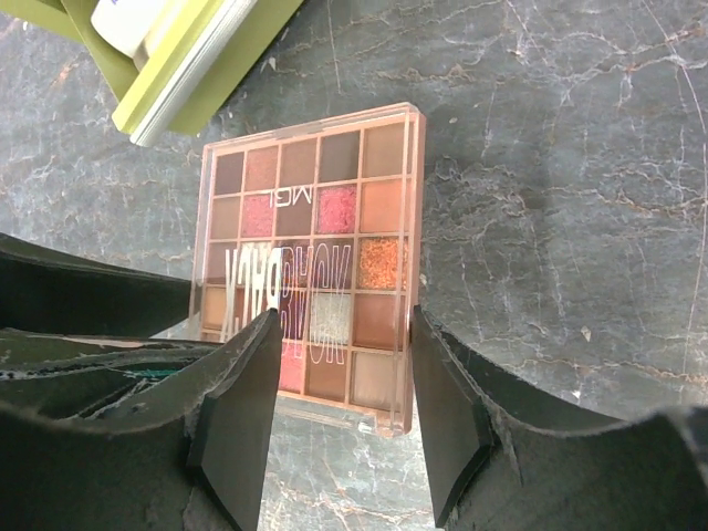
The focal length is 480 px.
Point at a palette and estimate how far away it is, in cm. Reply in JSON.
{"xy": [311, 199], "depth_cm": 17.7}
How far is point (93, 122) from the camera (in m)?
0.38
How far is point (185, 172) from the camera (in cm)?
32.1
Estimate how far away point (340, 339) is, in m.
0.16
